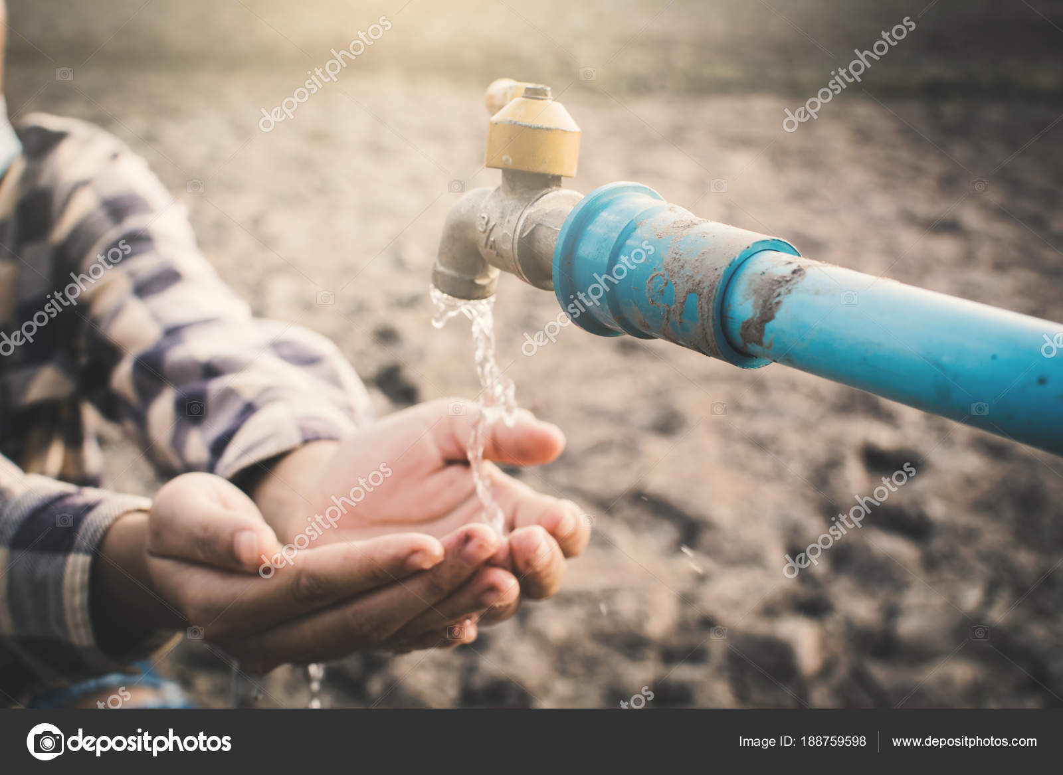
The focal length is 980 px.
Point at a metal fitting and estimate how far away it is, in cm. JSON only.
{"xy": [515, 202], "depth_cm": 39.7}
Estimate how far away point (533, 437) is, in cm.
50.9
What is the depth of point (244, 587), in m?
0.44
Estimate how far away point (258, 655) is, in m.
0.47
